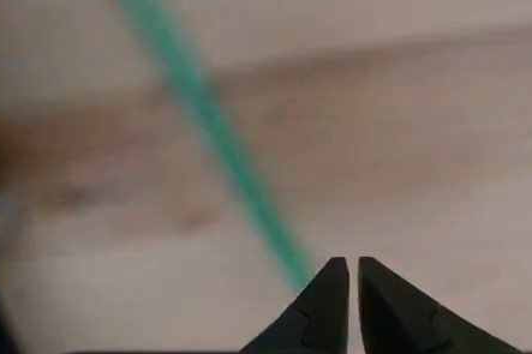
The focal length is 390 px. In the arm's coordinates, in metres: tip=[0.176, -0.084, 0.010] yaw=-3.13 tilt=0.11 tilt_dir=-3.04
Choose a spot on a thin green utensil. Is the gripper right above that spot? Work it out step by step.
Thin green utensil: at (214, 123)
Where the gripper would land: (340, 241)
Error right in the picture ≈ -0.040 m
Error up in the picture ≈ 0.040 m
Picture right, in the arm's axes = (cos(yaw), sin(yaw)) = (cos(-3.13), sin(-3.13)) = (-1.000, -0.012)
Picture up, in the arm's axes = (-sin(yaw), cos(yaw)) = (0.012, -1.000)
Move = error right × picture right + error up × picture up = -0.040 × (-1.000, -0.012) + 0.040 × (0.012, -1.000) = (0.040, -0.040) m
New position = tip + move = (0.176, -0.084) + (0.040, -0.040) = (0.216, -0.124) m
Distance to move = √(0.040² + (-0.040)²) = 0.057 m
Lined up (within 0.02 m)? 0.057 ≥ 0.02, so no
